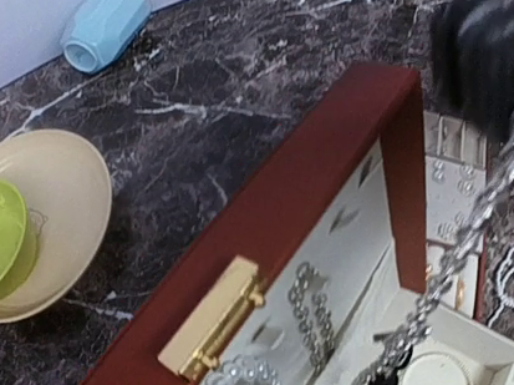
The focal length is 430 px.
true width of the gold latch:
1.1 centimetres
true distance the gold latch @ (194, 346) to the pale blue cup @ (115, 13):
45.8 centimetres
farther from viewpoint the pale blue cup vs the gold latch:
The pale blue cup
